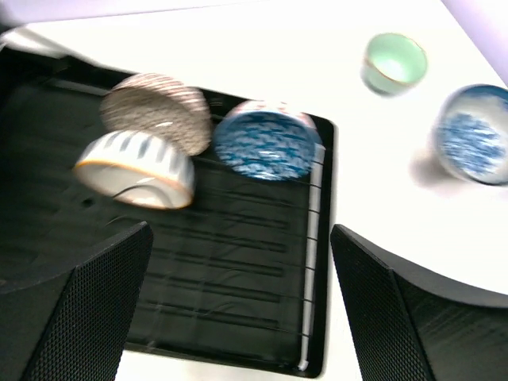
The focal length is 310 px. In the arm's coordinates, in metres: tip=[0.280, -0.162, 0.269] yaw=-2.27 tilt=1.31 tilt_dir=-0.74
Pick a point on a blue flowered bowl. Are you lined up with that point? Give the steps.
Blue flowered bowl: at (471, 130)
Spot straight below the gripper: (212, 289)
Offset right in the picture ≈ 0.283 m
Offset up in the picture ≈ 0.173 m
Picture right, in the arm's axes = (cos(yaw), sin(yaw)) = (cos(-2.27), sin(-2.27)) = (-0.644, -0.765)
Picture up, in the arm's axes = (-sin(yaw), cos(yaw)) = (0.765, -0.644)
Move = offset right × picture right + offset up × picture up = 0.283 × (-0.644, -0.765) + 0.173 × (0.765, -0.644) = (-0.050, -0.328) m
New position = tip + move = (0.280, -0.162) + (-0.050, -0.328) = (0.230, -0.490) m
Distance to move = √((-0.050)² + (-0.328)²) = 0.332 m
Lined up (within 0.02 m)? 0.332 ≥ 0.02, so no
